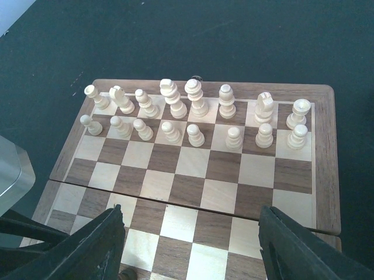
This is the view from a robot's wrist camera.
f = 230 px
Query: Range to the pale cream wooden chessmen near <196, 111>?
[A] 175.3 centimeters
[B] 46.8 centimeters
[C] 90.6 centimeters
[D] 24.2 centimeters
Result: D
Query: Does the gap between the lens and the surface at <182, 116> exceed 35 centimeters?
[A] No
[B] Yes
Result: A
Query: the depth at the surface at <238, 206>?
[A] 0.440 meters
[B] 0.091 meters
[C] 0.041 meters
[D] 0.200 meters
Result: D
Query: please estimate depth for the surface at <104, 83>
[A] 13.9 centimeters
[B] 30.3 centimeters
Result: B
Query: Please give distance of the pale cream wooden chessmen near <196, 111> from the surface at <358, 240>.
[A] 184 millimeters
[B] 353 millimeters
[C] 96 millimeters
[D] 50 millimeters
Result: A
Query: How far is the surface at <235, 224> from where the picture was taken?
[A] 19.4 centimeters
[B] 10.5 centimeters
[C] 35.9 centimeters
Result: A
